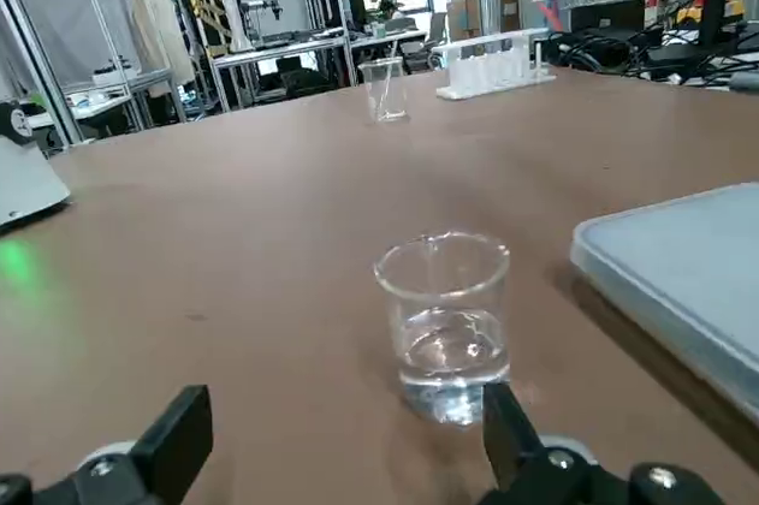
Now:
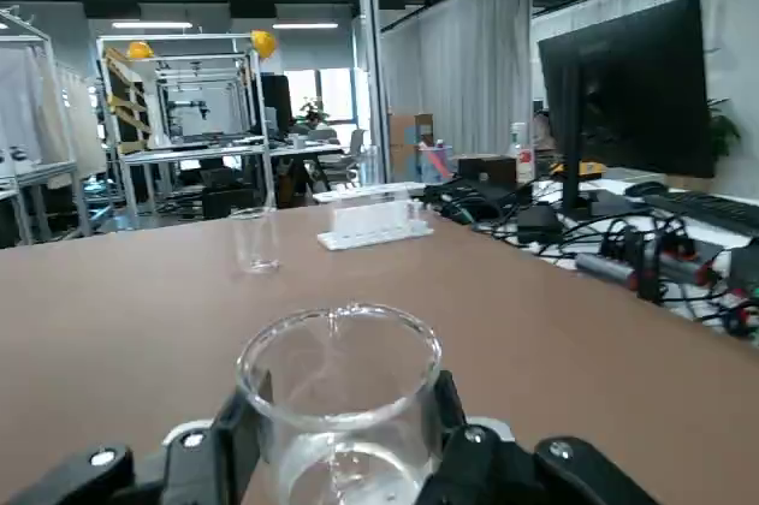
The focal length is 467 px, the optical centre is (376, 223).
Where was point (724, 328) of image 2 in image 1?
out of view
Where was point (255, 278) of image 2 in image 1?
[387, 125]
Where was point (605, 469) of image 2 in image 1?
on the gripper
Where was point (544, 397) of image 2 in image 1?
[723, 172]
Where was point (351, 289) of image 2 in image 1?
[488, 122]
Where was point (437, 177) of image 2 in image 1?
[549, 31]
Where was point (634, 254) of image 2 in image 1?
out of view
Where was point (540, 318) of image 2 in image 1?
[700, 124]
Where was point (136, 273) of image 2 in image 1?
[274, 132]
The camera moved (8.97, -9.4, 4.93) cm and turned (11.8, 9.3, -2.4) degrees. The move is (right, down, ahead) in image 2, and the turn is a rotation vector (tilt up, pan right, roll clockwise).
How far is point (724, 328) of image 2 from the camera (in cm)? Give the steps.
Same point in image 1: out of view, so can't triangulate
Estimated depth ≈ 49.5 cm
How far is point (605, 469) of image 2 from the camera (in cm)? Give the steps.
Same point in image 1: it moves with the camera, so can't triangulate
Estimated depth ≈ 9.2 cm
